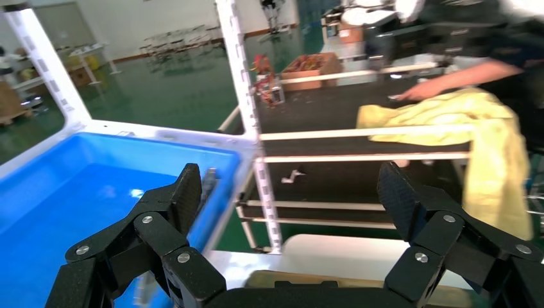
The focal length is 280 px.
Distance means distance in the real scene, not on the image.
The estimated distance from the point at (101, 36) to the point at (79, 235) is 7.7 m.
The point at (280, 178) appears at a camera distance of 1.6 m.
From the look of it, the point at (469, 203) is 1.0 m from the camera.
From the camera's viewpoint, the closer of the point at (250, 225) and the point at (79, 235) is the point at (79, 235).
